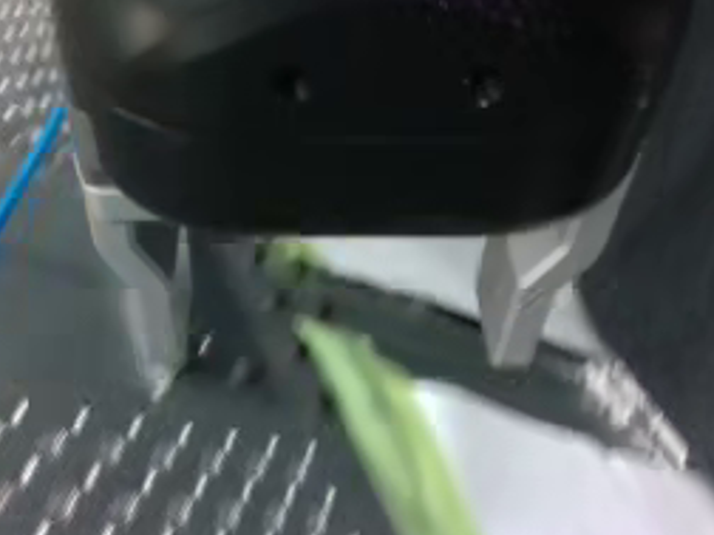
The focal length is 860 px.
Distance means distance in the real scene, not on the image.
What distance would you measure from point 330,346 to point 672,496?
267 millimetres

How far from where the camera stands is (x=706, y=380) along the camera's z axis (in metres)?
0.637

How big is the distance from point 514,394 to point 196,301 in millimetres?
233

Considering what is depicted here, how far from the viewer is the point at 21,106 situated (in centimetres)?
36.7

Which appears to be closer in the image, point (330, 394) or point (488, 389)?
point (330, 394)

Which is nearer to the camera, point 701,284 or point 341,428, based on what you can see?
point 341,428

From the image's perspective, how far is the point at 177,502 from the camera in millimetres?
259

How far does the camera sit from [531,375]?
546 mm

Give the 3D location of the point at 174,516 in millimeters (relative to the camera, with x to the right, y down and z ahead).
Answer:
(-55, 75, 254)

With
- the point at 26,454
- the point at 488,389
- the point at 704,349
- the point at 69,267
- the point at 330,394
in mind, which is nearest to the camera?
the point at 26,454

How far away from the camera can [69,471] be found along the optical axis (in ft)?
0.787

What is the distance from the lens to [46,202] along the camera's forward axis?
1.077 ft

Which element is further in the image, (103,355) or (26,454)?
(103,355)

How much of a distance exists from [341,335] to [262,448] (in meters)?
0.110

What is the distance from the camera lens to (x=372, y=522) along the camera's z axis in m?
0.320

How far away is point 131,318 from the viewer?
12.24 inches

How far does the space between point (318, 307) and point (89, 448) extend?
17.8cm

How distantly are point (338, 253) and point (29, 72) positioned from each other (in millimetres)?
185

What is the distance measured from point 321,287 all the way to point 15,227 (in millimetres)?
170

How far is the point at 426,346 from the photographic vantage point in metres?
0.474

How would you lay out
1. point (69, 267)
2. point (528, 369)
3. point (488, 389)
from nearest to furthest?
point (69, 267) → point (488, 389) → point (528, 369)

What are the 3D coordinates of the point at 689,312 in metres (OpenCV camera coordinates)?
(0.242, 0.034, 0.658)

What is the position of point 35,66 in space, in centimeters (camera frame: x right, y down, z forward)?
(-15.3, -9.6, 40.2)
